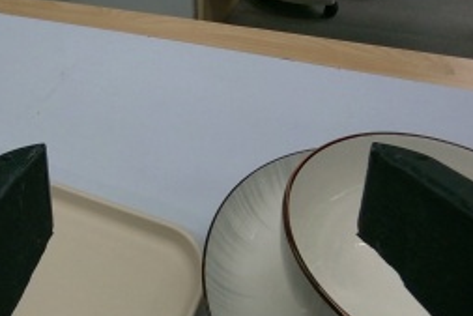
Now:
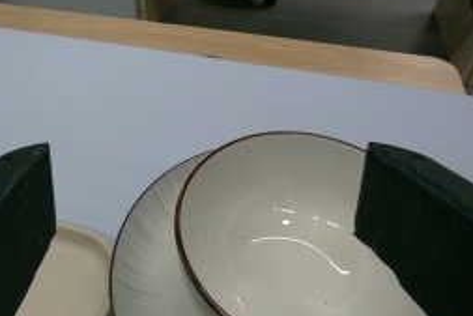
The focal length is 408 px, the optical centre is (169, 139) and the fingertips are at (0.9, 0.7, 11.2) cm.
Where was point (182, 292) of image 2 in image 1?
[279, 291]
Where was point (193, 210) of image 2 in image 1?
[297, 207]
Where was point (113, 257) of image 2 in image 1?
[204, 252]
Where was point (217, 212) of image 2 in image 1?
[318, 212]
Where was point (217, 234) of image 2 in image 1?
[318, 236]
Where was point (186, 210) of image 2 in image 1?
[292, 205]
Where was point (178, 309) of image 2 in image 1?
[270, 310]
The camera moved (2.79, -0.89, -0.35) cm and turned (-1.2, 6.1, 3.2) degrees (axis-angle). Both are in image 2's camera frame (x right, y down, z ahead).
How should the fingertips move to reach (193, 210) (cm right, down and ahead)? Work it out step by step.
Same point in image 1: (297, 207)
Lens distortion: small
With the camera's turn undone = (297, 207) rotated by (1.2, -6.1, -3.2) degrees = (254, 191)
Parallax in x = 254 - 193 = 61 px
Pixels from centre = 254 - 169 = 85 px
Depth = (focal length × move right - pixels from centre × move ahead) / parallax = (408 × 2.79 - 85 × (-0.35)) / 61 = (1138.32 - (-29.75)) / 61 = 1168.07 / 61 = 19.1 cm
Right of the camera = (x - centre x) × depth / focal length = (193 - 169) × 19.1 / 408 = 1.1 cm
Down from the camera = (y - centre y) × depth / focal length = (210 - 139) × 19.1 / 408 = 3.3 cm
From the fingertips = (right, down, depth) - fingertips = (1.1, 3.3, 19.1) - (0.9, 0.7, 11.2) = (0.2, 2.6, 7.9) cm
Is that point where the fingertips would close? no
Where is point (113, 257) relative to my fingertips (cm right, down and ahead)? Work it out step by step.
Same point in image 1: (204, 252)
Lens distortion: small
With the camera's turn undone = (204, 252) rotated by (1.2, -6.1, -3.2) degrees = (166, 241)
Parallax in x = 166 - 113 = 53 px
Pixels from centre = 166 - 169 = -3 px
Depth = (focal length × move right - pixels from centre × move ahead) / parallax = (408 × 2.79 - (-3) × (-0.35)) / 53 = (1138.32 - 1.05) / 53 = 1137.27 / 53 = 21.5 cm
Right of the camera = (x - centre x) × depth / focal length = (113 - 169) × 21.5 / 408 = -3.0 cm
Down from the camera = (y - centre y) × depth / focal length = (257 - 139) × 21.5 / 408 = 6.2 cm
From the fingertips = (right, down, depth) - fingertips = (-3.0, 6.2, 21.5) - (0.9, 0.7, 11.2) = (-3.9, 5.5, 10.3) cm
Is that point where the fingertips would close? no
